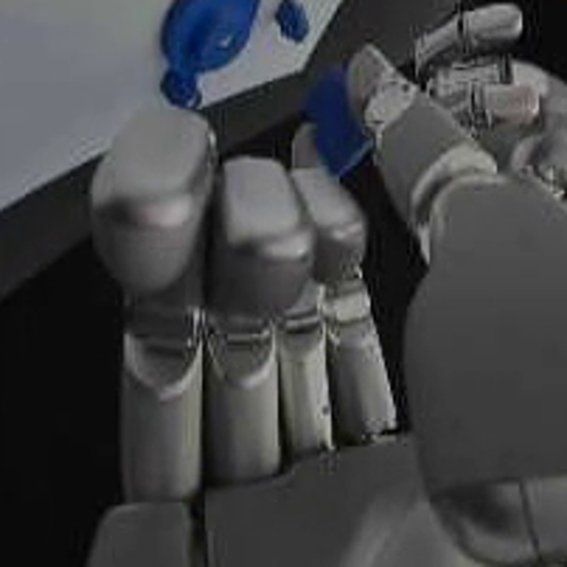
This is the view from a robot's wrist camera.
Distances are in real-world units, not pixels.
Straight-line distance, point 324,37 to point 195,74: eighteen centimetres.
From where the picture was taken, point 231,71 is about twenty-six centimetres away.
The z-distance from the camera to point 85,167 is twenty-four centimetres.
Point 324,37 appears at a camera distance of thirty-three centimetres.
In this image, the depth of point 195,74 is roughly twenty-one centimetres.
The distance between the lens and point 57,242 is twenty-seven centimetres.
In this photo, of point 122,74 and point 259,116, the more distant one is point 259,116.
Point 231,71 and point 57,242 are seventeen centimetres apart.
